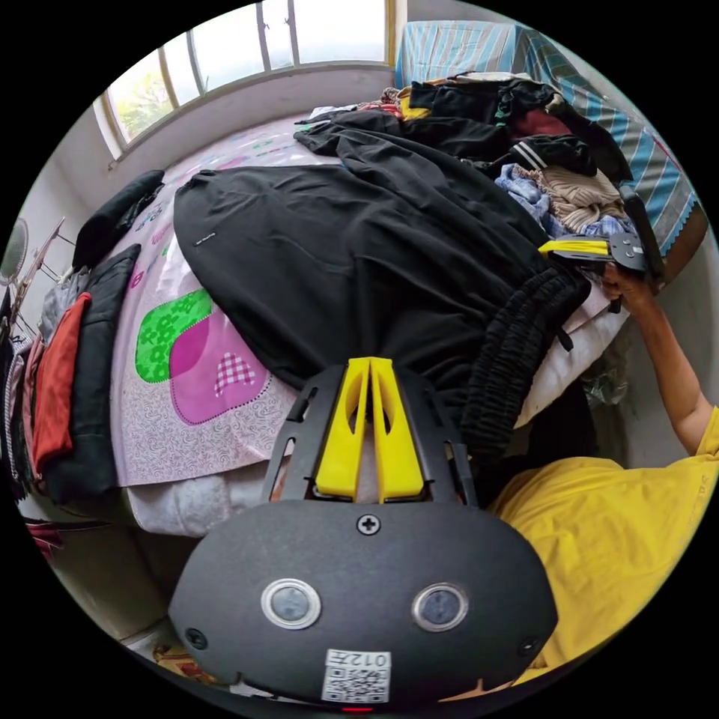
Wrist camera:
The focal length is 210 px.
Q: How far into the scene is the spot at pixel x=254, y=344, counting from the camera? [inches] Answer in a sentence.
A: The camera's distance to the spot at pixel x=254, y=344 comes out to 9.0 in.
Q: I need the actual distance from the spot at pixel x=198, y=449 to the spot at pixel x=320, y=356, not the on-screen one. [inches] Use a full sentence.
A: The segment joining the spot at pixel x=198, y=449 and the spot at pixel x=320, y=356 has a length of 7.2 in.
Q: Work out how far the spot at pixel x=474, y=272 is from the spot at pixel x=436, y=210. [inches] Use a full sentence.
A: The distance of the spot at pixel x=474, y=272 from the spot at pixel x=436, y=210 is about 6.1 in.
